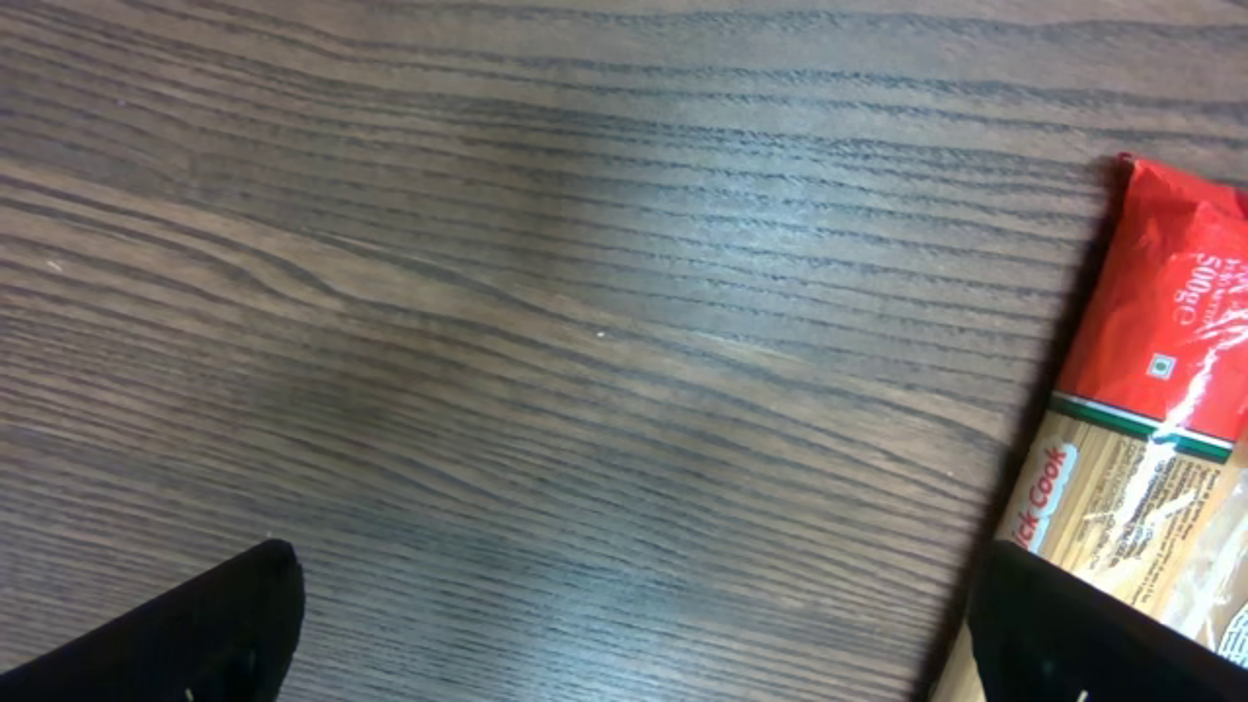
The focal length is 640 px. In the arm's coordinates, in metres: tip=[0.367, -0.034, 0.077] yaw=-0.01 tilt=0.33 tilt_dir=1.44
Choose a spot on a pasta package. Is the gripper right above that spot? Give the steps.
Pasta package: pixel (1128, 504)
Going straight down, the gripper lands at: (611, 432)
Gap right in the image ≈ 0.137 m
Gap up in the image ≈ -0.014 m
Image right, in the arm's axes = (cos(yaw), sin(yaw)) = (cos(-0.01), sin(-0.01)) = (1.000, -0.010)
Image up, in the arm's axes = (-sin(yaw), cos(yaw)) = (0.010, 1.000)
Move = gap right × image right + gap up × image up = 0.137 × (1.000, -0.010) + (-0.014) × (0.010, 1.000) = (0.137, -0.015) m
Target = tip + move = (0.367, -0.034) + (0.137, -0.015) = (0.504, -0.049) m
Distance to move = √(0.137² + (-0.015)²) = 0.138 m
Lined up (within 0.02 m)? 0.138 ≥ 0.02, so no
